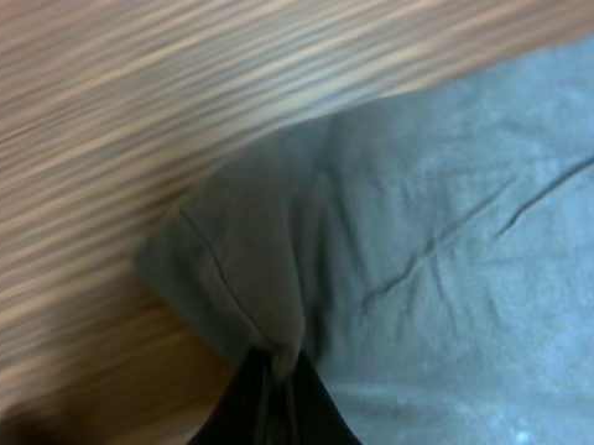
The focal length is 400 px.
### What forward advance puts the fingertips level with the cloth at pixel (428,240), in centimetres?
1.5cm along the approach axis.

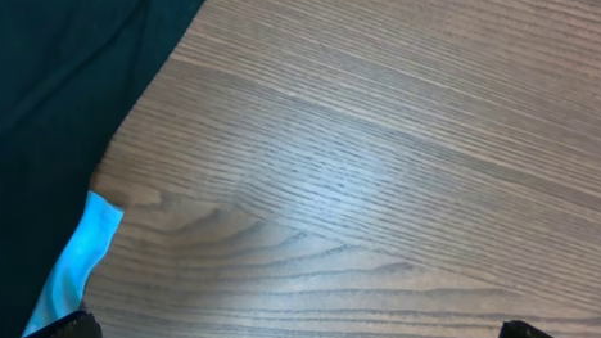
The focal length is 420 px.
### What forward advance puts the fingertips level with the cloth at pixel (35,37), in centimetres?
18.9cm along the approach axis.

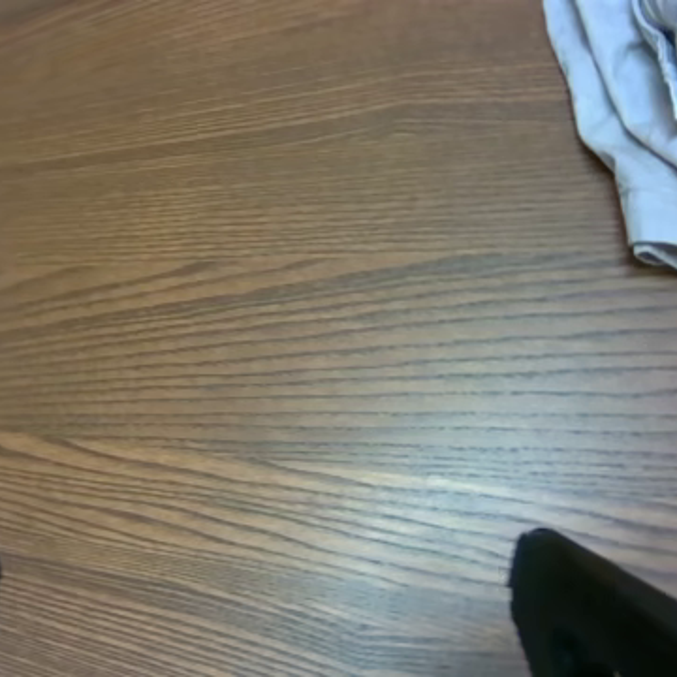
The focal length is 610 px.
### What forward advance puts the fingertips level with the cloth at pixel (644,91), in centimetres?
25.4cm along the approach axis.

